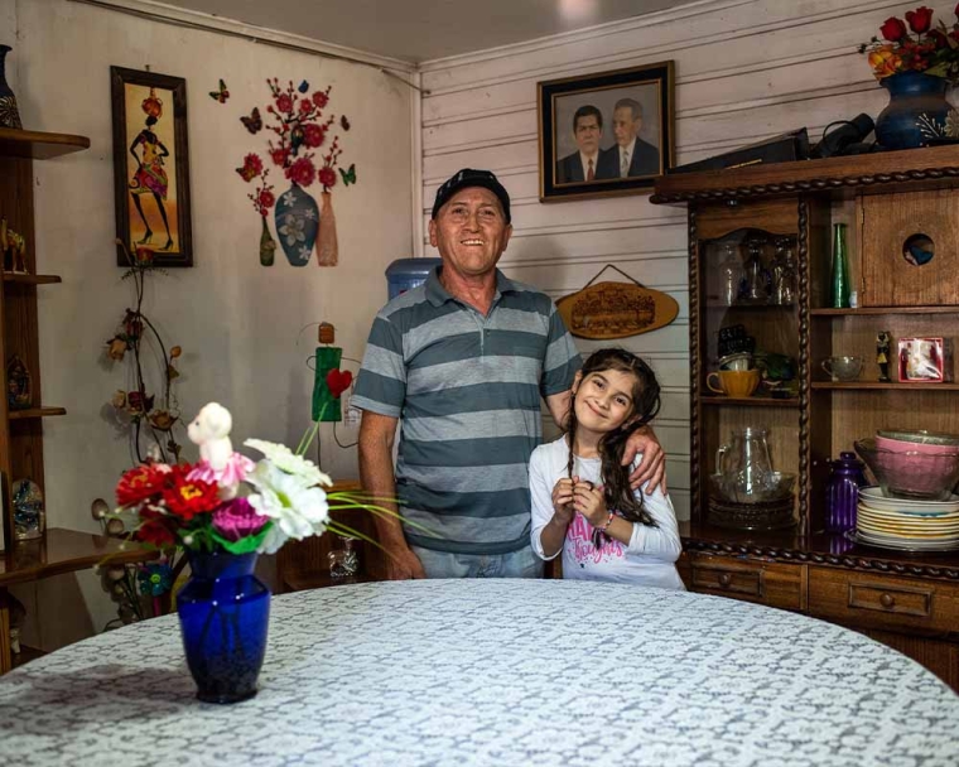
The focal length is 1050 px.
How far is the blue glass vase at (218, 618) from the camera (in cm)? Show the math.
Edge pixels: (224, 553), (224, 704)
Physical span ≈ 21.5 cm
Apparent span = 704 − 553 = 151 px
Depth = focal length × physical span / apparent span = 1050 × 21.5 / 151 = 149.5 cm
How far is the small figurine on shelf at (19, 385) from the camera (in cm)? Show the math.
Edge pixels: (16, 354), (18, 409)
Physical span ≈ 16.8 cm
Apparent span = √((18 − 16)² + (409 − 354)²) = 55 px
Depth = focal length × physical span / apparent span = 1050 × 16.8 / 55 = 320.7 cm
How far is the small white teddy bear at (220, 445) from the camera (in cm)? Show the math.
Edge pixels: (197, 414), (236, 496)
Physical span ≈ 12.5 cm
Apparent span = √((236 − 197)² + (496 − 414)²) = 91 px
Depth = focal length × physical span / apparent span = 1050 × 12.5 / 91 = 144.2 cm
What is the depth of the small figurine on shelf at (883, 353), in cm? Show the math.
Edge pixels: (884, 330), (884, 382)
Physical span ≈ 16.6 cm
Apparent span = 382 − 330 = 52 px
Depth = focal length × physical span / apparent span = 1050 × 16.6 / 52 = 335.2 cm
